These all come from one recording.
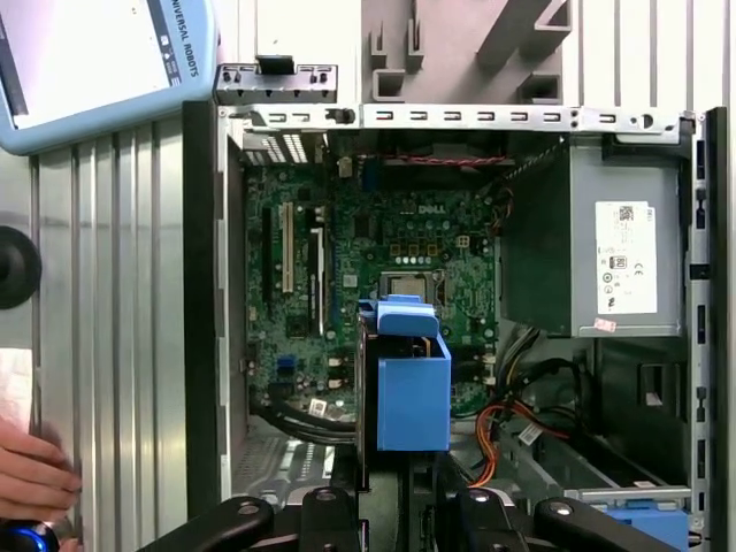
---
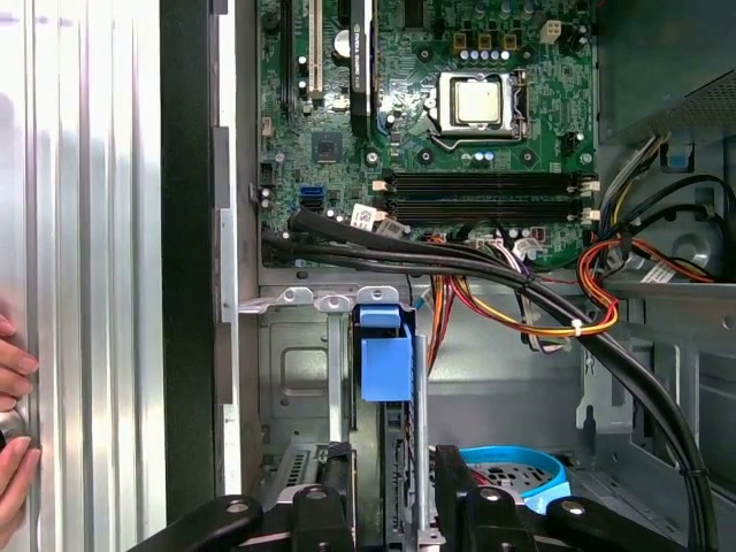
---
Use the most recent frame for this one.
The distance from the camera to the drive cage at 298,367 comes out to 340 mm.
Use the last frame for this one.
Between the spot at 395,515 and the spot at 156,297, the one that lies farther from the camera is the spot at 156,297.
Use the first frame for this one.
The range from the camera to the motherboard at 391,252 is 441 mm.
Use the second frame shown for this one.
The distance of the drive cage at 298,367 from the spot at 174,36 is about 232 mm.
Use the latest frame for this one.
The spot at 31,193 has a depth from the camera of 338 mm.
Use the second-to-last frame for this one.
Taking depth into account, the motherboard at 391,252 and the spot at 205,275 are 201 mm apart.
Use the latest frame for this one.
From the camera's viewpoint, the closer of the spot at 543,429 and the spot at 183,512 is the spot at 183,512.
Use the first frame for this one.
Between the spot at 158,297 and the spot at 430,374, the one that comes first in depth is the spot at 430,374.
